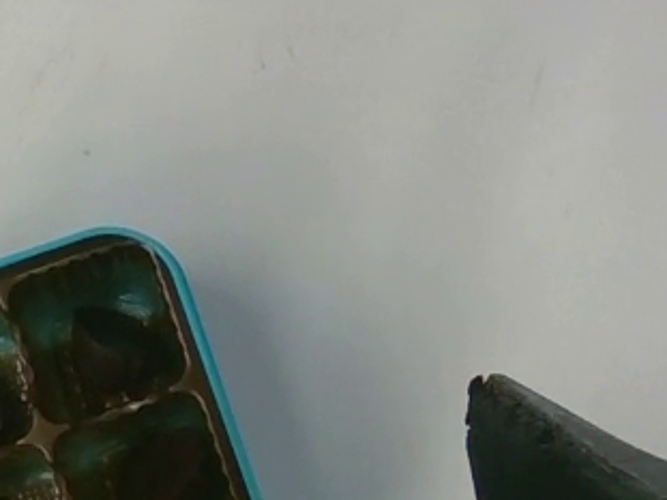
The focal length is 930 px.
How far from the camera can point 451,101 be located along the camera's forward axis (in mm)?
335

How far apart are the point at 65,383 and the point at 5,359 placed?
0.73 inches

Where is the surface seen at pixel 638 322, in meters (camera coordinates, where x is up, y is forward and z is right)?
(-0.025, 0.323, 0.100)

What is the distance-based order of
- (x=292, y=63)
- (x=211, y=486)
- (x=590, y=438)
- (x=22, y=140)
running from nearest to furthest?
(x=590, y=438)
(x=211, y=486)
(x=22, y=140)
(x=292, y=63)

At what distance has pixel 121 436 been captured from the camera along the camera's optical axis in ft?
0.832

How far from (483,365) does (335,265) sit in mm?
58

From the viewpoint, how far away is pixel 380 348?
307 millimetres

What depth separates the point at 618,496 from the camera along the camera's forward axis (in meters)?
0.098

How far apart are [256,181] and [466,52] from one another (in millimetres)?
90

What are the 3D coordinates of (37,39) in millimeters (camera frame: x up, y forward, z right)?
(74, 318, -104)

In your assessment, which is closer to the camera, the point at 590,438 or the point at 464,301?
the point at 590,438

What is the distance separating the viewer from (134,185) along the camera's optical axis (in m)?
0.309

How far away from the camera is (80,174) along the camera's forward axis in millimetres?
307

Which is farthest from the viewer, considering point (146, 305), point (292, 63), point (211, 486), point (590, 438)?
point (292, 63)

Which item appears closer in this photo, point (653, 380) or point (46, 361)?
point (46, 361)

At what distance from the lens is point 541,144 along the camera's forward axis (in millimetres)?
336

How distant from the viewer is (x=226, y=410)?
9.34 inches

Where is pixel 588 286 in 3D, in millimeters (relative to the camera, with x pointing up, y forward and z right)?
(-13, 324, 84)

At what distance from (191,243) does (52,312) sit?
6.1cm

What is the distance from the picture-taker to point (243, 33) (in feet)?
1.085

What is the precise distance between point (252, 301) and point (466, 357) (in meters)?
0.072

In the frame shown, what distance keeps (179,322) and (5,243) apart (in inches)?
3.41
